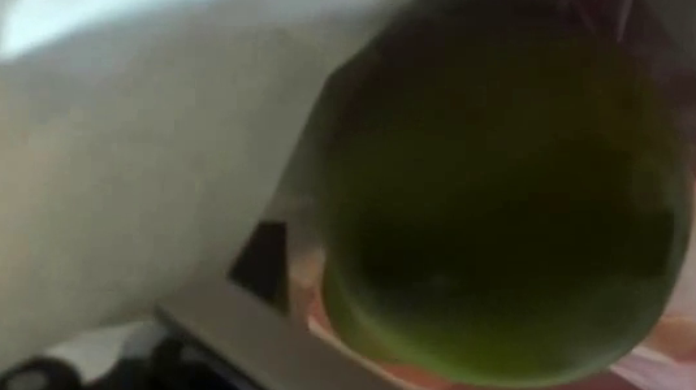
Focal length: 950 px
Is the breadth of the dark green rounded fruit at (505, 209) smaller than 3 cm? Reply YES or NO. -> NO
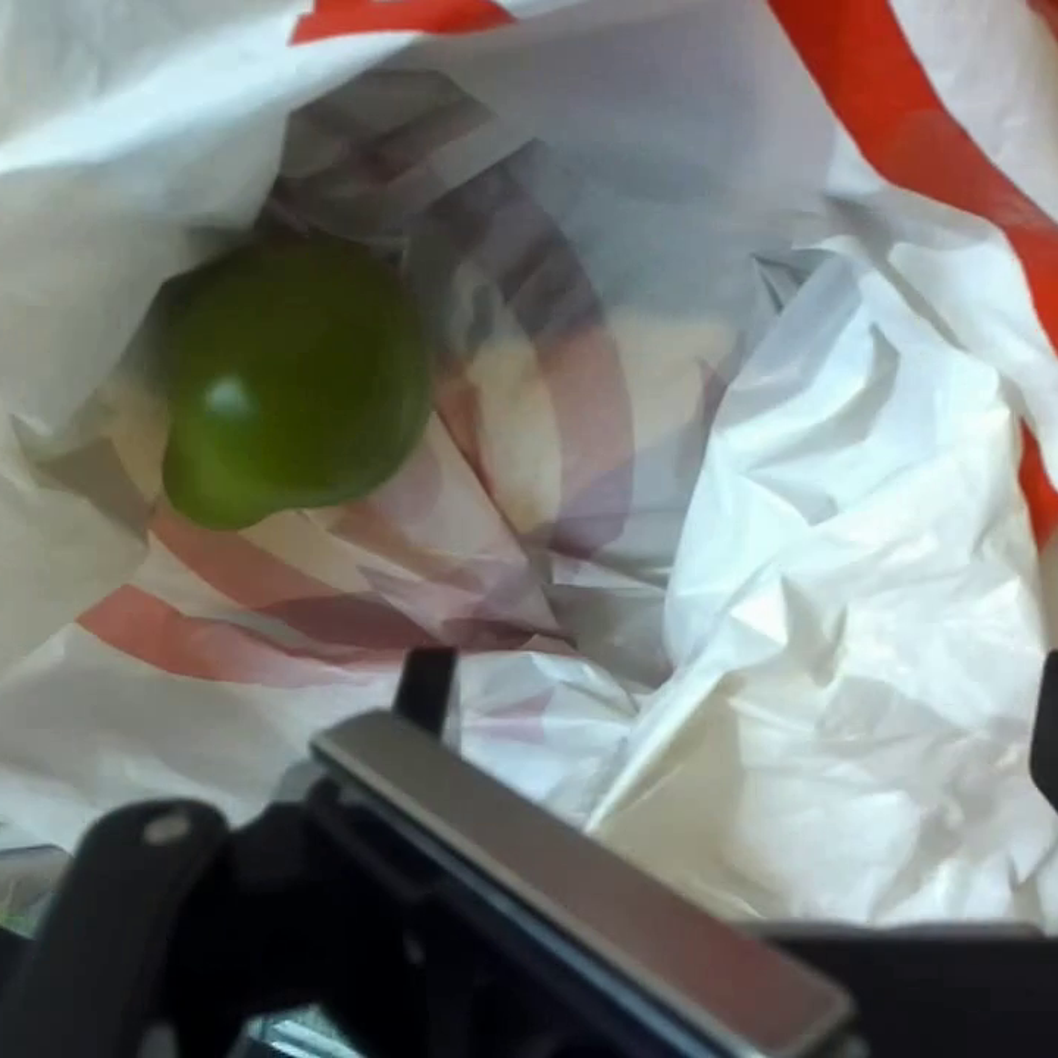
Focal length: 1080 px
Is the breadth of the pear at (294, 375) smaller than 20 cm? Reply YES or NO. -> YES
